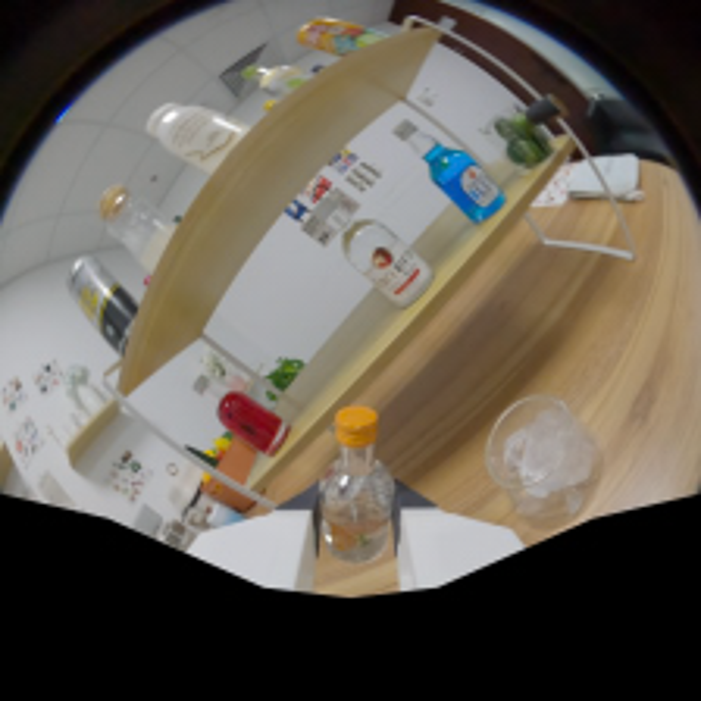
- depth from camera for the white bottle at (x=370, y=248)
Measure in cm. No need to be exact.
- Approximately 17cm.
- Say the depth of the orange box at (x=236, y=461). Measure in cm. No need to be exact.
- Approximately 67cm.
